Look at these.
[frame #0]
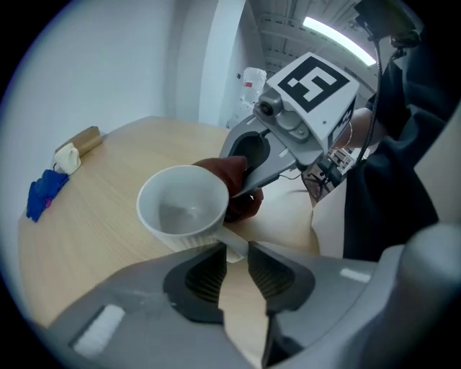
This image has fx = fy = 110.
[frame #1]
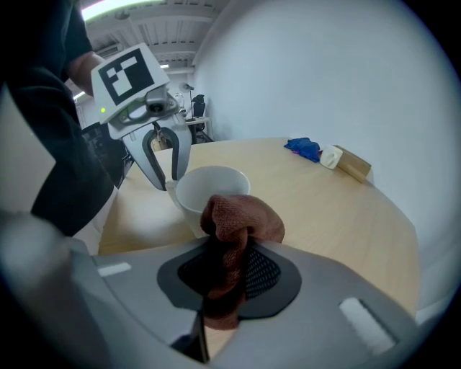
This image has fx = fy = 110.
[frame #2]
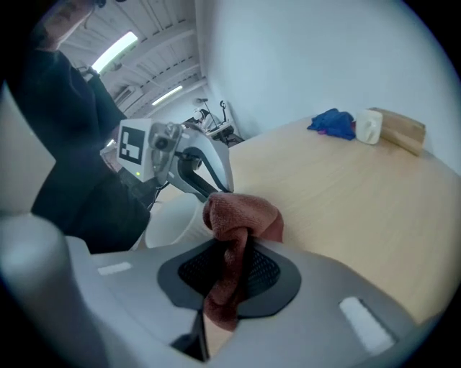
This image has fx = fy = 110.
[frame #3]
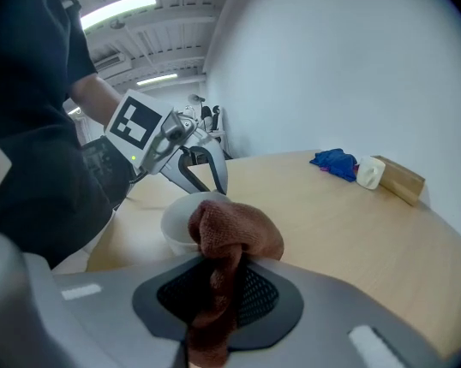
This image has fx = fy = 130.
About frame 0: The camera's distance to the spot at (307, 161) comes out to 10.1 centimetres.
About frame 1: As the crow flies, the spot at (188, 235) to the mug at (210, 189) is 9.5 centimetres.
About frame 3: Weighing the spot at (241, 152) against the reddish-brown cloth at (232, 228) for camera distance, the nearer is the reddish-brown cloth at (232, 228).
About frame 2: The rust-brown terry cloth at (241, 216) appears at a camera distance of 9.2 centimetres.
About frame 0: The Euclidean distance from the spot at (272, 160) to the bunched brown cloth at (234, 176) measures 4.8 centimetres.
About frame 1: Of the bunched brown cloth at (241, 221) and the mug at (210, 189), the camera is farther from the mug.
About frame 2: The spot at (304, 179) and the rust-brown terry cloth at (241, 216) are 20.9 centimetres apart.
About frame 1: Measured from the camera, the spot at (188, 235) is 17.5 centimetres away.
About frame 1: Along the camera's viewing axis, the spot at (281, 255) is 6.4 centimetres out.
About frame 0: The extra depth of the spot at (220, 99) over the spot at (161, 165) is 72.9 centimetres.
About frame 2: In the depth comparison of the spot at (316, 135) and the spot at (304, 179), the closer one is the spot at (304, 179).
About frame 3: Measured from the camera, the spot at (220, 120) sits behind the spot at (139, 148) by 285.1 centimetres.
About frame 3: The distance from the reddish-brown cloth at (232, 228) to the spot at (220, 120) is 332.2 centimetres.
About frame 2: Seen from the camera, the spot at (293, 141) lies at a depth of 36.4 centimetres.
